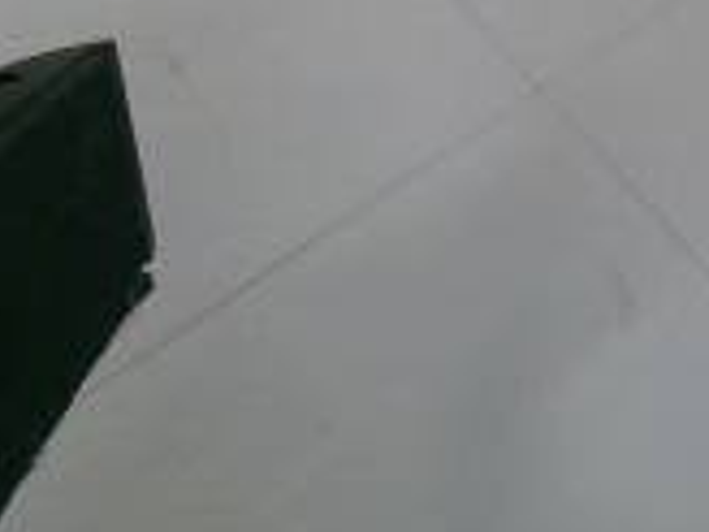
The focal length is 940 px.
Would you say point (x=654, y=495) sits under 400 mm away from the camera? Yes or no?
yes
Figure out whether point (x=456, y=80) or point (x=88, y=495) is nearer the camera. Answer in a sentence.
Point (x=88, y=495) is closer.
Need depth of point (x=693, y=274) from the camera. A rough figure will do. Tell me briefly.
Around 188 mm.
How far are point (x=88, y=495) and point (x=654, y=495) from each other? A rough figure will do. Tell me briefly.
About 99 mm, straight-line.
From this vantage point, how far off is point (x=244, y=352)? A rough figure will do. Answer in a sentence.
Its depth is about 182 mm.
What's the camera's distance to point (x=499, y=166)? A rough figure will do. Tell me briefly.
Estimated at 196 mm.
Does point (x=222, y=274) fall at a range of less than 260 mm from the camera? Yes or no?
yes
